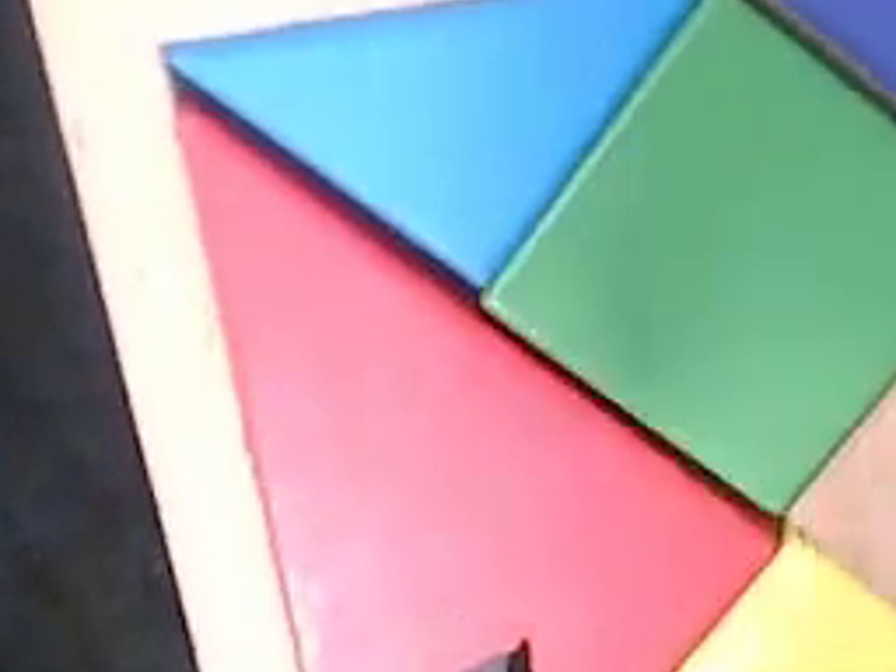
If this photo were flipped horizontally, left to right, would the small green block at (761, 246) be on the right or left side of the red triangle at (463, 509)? left
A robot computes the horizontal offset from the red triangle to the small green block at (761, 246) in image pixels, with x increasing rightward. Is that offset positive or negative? positive
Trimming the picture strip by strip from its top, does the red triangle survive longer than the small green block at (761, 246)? yes
